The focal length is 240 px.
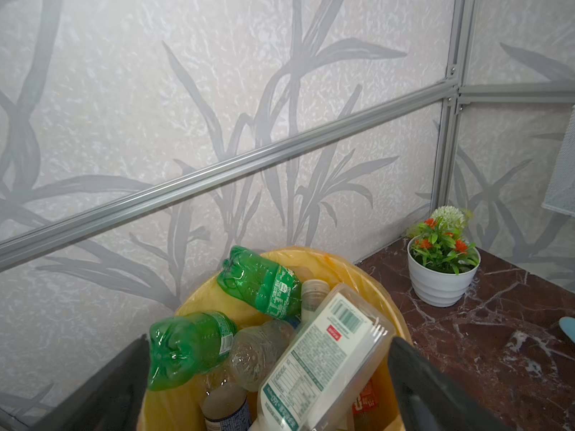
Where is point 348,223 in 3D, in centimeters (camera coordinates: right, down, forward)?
(16.7, 2.1, 69.9)

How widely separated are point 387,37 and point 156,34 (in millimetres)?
461

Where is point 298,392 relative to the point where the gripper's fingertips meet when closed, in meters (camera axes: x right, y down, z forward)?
(0.017, 0.087, 0.109)

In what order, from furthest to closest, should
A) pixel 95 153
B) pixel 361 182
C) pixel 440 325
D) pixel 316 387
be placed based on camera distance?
1. pixel 361 182
2. pixel 440 325
3. pixel 95 153
4. pixel 316 387

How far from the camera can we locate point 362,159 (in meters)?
0.637

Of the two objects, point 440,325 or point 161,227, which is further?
point 440,325

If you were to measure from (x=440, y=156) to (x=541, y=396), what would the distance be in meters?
0.537

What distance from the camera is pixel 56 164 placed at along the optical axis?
1.164ft

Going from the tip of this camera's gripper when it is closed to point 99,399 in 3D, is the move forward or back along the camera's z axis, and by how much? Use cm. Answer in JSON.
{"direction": "back", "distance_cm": 3.0}

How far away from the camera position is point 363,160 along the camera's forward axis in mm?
638

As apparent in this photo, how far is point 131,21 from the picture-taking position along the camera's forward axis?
336 mm

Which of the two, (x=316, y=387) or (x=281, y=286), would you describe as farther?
(x=281, y=286)

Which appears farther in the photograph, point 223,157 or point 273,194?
point 273,194

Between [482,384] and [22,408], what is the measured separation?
2.969ft

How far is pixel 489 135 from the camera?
63.8 cm

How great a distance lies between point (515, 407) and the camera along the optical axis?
1.382ft

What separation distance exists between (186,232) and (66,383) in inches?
16.17

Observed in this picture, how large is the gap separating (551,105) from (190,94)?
705 mm

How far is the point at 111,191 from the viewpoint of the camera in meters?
0.404

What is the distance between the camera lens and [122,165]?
0.397 metres

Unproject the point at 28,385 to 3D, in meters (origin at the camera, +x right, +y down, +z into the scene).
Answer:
(-0.534, 0.327, 0.454)

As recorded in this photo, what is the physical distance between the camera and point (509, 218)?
26.36 inches

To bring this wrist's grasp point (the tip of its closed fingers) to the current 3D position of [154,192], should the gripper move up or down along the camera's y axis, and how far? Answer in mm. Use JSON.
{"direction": "up", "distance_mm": 89}

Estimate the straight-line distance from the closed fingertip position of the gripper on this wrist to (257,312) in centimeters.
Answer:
31.4

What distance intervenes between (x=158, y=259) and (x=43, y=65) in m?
0.342

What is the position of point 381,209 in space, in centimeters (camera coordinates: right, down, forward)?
(27.4, -1.5, 73.9)

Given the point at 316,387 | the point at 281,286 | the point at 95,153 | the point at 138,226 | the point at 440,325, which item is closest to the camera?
the point at 316,387
